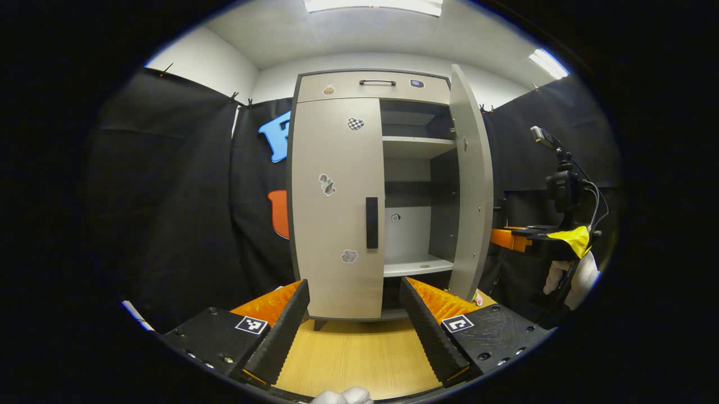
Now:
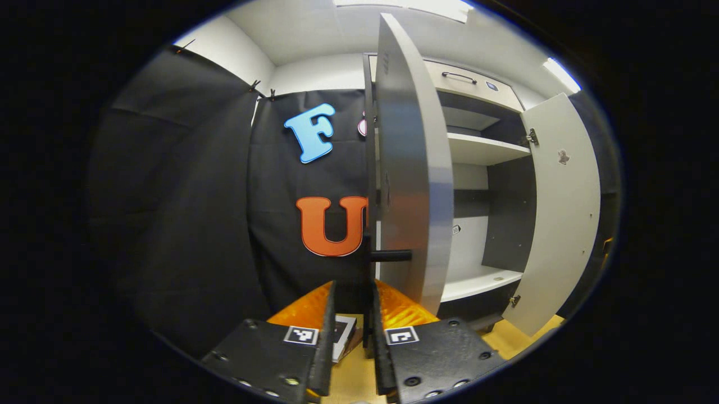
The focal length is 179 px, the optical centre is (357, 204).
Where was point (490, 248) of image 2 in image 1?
[432, 237]
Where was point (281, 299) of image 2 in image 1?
[257, 273]
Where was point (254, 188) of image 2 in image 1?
[235, 184]
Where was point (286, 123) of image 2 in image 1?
[260, 129]
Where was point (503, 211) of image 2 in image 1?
[440, 202]
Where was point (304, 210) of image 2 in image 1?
[274, 201]
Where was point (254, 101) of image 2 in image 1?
[234, 110]
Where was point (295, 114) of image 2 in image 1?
[268, 121]
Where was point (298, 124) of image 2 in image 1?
[270, 129]
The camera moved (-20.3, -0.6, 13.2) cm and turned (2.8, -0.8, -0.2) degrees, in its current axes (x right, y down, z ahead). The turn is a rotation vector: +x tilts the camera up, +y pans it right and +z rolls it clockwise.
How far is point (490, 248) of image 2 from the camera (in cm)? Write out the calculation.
In image 1: (432, 237)
Lens distortion: too large to triangulate
Estimated depth: about 55.9 cm
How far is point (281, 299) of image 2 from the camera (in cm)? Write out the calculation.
In image 1: (257, 273)
Lens distortion: too large to triangulate
Estimated depth: about 74.6 cm
